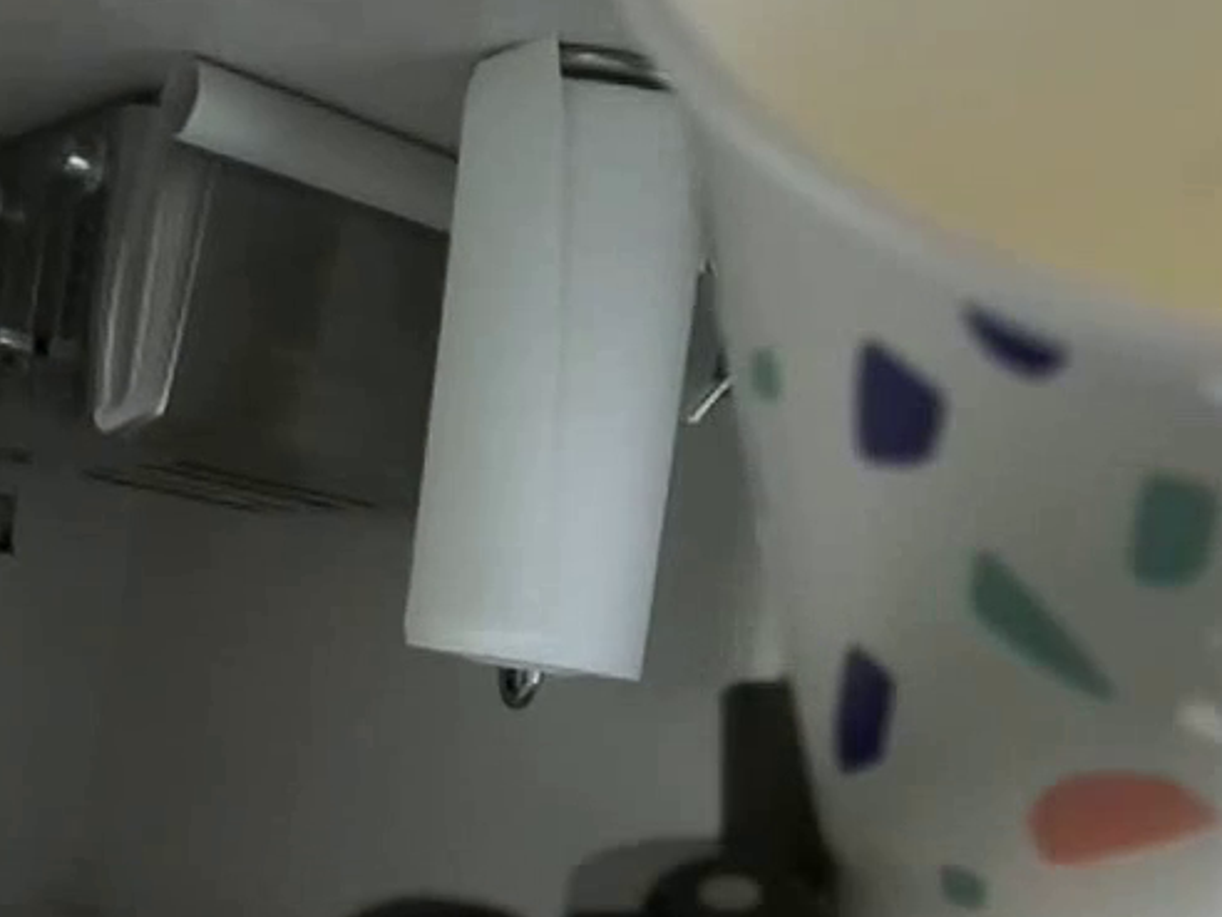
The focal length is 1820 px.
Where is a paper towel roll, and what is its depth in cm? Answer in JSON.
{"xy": [570, 272], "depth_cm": 84.7}
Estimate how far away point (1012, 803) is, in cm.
11.3
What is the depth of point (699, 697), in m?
1.01
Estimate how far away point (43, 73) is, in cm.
99.4
